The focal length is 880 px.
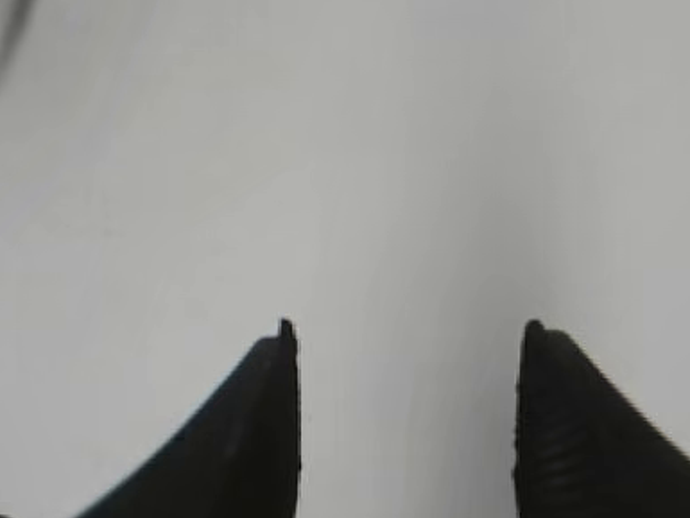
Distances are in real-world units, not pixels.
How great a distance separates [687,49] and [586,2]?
0.07 m

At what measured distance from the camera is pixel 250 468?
0.09 m

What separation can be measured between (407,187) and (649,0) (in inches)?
8.16

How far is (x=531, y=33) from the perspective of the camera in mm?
530

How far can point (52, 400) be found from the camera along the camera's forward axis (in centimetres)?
44.7

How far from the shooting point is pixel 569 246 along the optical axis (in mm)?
478

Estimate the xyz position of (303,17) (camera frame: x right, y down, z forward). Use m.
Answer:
(-0.025, -0.147, 0.532)

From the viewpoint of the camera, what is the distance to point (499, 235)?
48.0 centimetres

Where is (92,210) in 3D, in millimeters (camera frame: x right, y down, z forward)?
(-134, -26, 484)

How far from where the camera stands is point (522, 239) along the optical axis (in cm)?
47.9

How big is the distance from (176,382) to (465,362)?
145 mm

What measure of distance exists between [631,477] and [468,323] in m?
0.38

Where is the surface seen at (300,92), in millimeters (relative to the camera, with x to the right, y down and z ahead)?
(-26, -98, 513)

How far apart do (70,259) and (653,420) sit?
1.022 ft

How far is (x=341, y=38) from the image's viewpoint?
52.7 cm

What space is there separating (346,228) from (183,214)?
88 mm

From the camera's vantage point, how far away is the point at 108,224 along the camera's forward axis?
481mm

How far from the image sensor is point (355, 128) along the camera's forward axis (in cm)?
50.5
